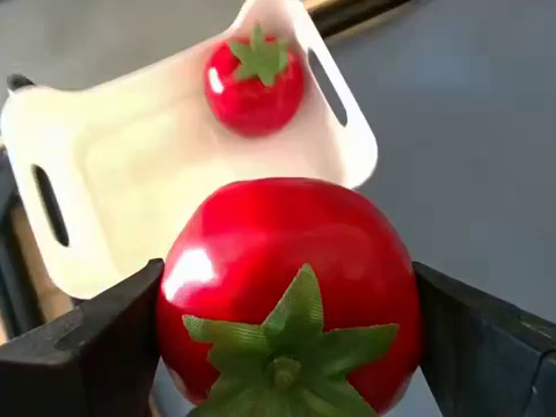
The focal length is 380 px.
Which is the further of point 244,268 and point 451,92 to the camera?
point 451,92

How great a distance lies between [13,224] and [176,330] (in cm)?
27.9

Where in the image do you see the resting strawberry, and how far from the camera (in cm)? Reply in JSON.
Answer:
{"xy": [253, 81], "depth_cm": 23.9}

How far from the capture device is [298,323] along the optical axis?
0.244 ft

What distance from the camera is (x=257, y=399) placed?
0.075 meters

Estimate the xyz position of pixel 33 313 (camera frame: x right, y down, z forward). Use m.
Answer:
(-0.189, 0.081, 0.274)

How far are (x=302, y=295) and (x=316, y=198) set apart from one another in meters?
0.024

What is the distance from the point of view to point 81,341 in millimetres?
60

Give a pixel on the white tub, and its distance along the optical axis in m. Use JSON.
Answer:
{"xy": [144, 174], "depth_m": 0.284}

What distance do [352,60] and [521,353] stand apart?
11.45 inches

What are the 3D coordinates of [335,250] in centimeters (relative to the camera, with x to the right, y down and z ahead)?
(1.2, 0.9, 8.0)

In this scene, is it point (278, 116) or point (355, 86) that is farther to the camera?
point (355, 86)

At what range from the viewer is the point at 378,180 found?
11.81 inches

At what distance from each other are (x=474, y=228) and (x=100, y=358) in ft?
0.950

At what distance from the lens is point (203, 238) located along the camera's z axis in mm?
84

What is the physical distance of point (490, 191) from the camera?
0.296 metres

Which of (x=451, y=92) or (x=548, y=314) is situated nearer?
(x=548, y=314)

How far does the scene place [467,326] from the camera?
0.077 metres

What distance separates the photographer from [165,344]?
84mm
